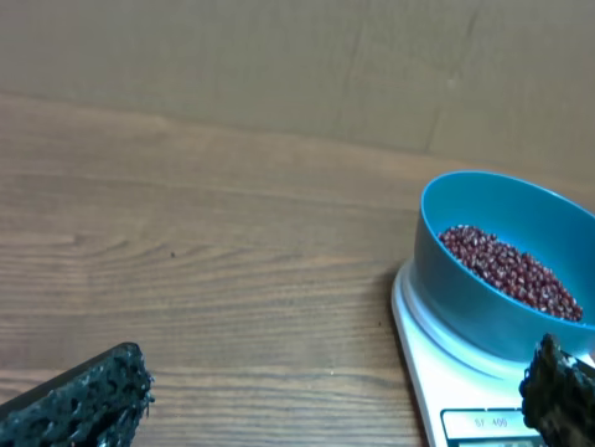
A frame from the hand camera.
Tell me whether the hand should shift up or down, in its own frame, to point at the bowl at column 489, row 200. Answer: down
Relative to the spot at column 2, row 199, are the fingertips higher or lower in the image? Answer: lower
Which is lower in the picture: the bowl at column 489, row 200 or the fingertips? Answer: the fingertips
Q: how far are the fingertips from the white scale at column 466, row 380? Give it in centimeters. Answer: 20.4
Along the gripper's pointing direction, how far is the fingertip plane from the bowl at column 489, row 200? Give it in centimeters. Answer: 26.0
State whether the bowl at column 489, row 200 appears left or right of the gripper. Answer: right
